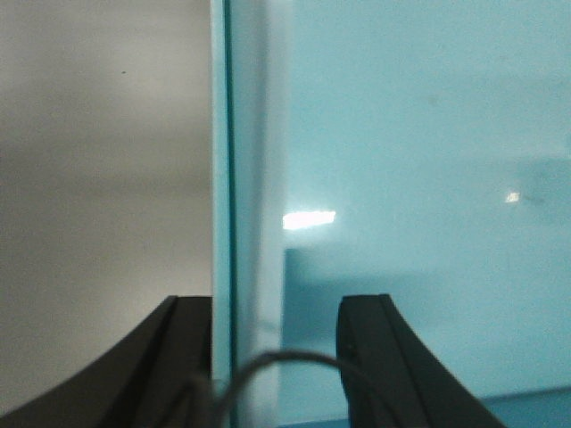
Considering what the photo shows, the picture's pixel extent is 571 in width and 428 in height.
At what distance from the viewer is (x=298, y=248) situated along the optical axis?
0.178 m

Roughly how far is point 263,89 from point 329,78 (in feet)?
0.331

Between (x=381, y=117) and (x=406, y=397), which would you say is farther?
(x=381, y=117)

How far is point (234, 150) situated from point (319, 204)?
0.083m

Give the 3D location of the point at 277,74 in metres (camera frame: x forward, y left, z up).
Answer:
(0.096, 0.000, 0.026)

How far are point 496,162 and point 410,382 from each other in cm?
15.7

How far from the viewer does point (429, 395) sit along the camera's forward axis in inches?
2.81

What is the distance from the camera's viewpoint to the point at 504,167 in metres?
0.204

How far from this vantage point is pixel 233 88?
10.5cm

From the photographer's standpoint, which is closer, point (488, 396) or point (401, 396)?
point (401, 396)

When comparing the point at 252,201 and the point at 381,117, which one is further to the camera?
the point at 381,117

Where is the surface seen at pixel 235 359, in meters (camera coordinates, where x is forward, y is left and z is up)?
(0.086, 0.008, -0.032)

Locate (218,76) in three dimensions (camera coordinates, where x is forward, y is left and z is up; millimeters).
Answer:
(120, 16, 32)

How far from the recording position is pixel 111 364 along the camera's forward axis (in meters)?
0.076

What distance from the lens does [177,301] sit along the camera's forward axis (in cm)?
9.8

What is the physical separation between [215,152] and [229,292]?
1.51 inches

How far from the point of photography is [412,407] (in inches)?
2.73

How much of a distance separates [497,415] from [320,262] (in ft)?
0.376

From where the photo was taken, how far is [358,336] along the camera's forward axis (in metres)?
0.087

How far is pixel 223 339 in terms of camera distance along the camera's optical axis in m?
0.086
